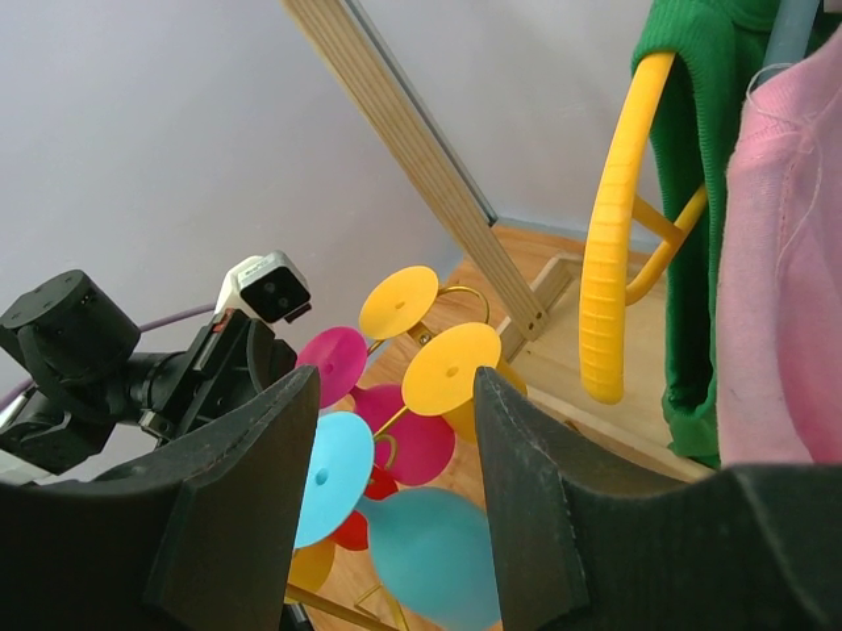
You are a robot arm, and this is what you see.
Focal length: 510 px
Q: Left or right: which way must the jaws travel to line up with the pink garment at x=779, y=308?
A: Pretty sure it's right.
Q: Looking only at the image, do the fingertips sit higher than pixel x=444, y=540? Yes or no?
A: Yes.
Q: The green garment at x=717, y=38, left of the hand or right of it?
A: Right.
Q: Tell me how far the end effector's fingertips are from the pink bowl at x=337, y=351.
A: My estimate: 272 mm.
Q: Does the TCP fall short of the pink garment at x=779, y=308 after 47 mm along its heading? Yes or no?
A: no
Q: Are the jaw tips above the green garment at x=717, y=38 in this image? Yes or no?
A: No.
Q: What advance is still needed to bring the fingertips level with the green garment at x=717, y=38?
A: Around 83 mm to go.
